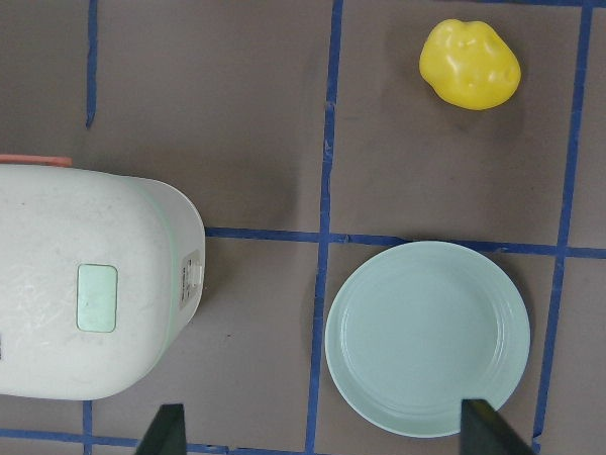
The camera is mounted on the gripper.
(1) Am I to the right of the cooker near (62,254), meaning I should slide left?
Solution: Yep.
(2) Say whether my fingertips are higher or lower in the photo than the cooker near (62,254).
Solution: Lower.
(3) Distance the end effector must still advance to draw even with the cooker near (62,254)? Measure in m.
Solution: 0.153
